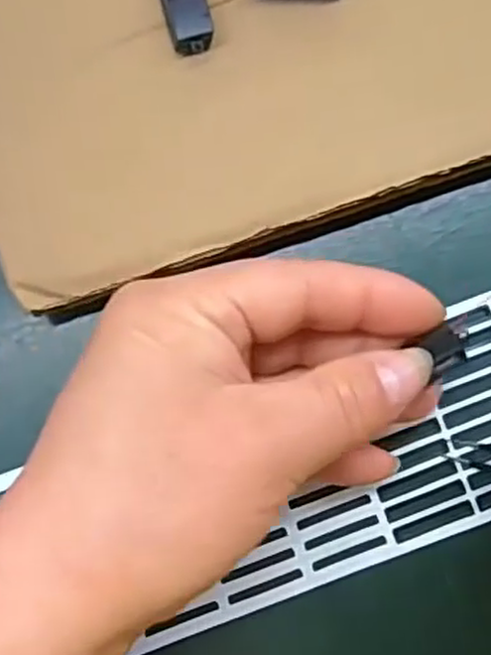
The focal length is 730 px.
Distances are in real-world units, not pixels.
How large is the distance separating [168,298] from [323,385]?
0.041 m

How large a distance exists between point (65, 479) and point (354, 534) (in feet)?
0.353

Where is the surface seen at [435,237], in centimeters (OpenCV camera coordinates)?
(6.1, -2.8, 23.4)

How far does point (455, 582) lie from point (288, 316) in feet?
0.373

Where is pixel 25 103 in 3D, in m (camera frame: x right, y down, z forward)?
(-0.065, -0.065, 0.224)

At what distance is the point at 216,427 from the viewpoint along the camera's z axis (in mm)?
157

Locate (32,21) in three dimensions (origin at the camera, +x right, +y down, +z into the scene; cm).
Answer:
(-6.4, -9.1, 23.0)

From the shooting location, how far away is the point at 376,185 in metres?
0.223

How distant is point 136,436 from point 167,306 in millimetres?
31

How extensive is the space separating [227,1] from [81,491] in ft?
0.506

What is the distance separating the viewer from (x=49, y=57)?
227 mm

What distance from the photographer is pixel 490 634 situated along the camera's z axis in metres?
0.228

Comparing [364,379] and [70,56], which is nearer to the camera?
[364,379]

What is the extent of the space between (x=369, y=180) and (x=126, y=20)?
0.087m

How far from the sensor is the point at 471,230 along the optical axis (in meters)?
0.236

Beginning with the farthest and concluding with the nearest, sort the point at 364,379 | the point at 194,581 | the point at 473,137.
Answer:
the point at 473,137 > the point at 364,379 > the point at 194,581

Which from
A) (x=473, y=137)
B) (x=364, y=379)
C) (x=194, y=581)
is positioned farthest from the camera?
(x=473, y=137)

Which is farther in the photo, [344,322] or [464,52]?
[464,52]

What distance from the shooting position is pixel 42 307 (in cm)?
22.1

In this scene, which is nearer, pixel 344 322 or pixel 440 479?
pixel 344 322

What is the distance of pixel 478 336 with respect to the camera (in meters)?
0.233

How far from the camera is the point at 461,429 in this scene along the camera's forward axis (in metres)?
0.231

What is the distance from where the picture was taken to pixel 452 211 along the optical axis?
9.27 inches
